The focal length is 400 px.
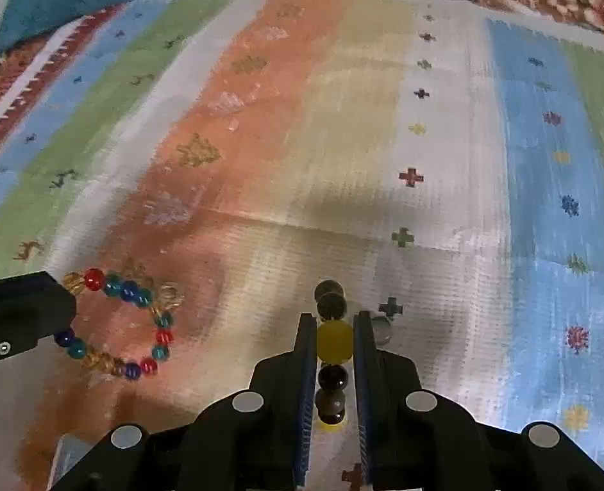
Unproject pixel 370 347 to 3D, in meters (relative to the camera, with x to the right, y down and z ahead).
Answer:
(0.017, 0.026, 0.099)

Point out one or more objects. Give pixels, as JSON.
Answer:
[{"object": "black-and-yellow bead bracelet", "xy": [335, 340]}]

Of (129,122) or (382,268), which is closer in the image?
(382,268)

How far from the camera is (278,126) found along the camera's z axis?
35.2 centimetres

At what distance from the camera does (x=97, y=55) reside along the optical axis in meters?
0.484

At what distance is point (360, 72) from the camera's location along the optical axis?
0.384 metres

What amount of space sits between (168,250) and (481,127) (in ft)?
0.965

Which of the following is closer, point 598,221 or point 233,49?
point 598,221

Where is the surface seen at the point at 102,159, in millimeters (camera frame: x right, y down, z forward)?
(-202, -84, 354)

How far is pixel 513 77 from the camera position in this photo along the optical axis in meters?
0.369

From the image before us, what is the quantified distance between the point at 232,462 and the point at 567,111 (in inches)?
17.39

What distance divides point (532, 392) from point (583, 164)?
0.228 metres

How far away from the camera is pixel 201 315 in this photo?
26.4cm

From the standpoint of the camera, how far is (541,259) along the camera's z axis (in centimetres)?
25.4

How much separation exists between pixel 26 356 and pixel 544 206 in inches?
17.11

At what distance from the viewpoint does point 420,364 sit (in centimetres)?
23.1

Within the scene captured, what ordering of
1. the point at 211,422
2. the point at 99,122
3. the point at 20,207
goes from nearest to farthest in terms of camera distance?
1. the point at 211,422
2. the point at 20,207
3. the point at 99,122

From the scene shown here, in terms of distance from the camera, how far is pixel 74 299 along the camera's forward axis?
0.447ft
